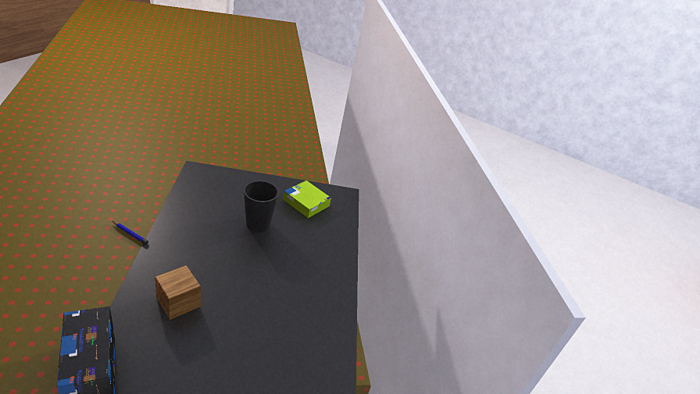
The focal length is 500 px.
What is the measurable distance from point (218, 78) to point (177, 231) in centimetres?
73.2

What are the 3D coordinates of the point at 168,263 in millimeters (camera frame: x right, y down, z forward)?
(-348, 127, 951)

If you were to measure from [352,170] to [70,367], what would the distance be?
1641mm

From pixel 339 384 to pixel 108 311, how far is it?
38.0cm

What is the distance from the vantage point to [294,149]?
134.7cm

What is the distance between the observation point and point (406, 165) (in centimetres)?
154.9

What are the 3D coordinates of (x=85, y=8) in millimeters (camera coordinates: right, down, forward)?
(-978, -695, 1833)

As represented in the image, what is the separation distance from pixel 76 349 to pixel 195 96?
93.4cm

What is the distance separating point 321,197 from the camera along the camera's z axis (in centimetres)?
115.7

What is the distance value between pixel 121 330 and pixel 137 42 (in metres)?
1.20

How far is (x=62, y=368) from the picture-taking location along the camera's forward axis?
2.204ft

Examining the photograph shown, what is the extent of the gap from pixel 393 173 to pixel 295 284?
787 mm

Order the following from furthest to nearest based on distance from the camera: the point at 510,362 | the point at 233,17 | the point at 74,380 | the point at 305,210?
the point at 233,17 → the point at 305,210 → the point at 510,362 → the point at 74,380

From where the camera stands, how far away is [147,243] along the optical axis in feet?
3.20

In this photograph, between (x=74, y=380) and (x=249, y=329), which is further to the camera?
(x=249, y=329)

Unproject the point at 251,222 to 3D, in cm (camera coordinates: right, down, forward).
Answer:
(-20.7, 5.4, 104.5)

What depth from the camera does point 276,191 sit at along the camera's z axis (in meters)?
1.04

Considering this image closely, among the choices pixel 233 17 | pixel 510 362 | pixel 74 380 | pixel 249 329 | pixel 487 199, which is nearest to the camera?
pixel 74 380

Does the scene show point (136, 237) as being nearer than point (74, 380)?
No

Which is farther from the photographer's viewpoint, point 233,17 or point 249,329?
point 233,17

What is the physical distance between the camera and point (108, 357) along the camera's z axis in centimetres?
69.7

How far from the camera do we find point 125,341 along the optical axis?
0.81m

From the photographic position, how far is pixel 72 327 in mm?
723
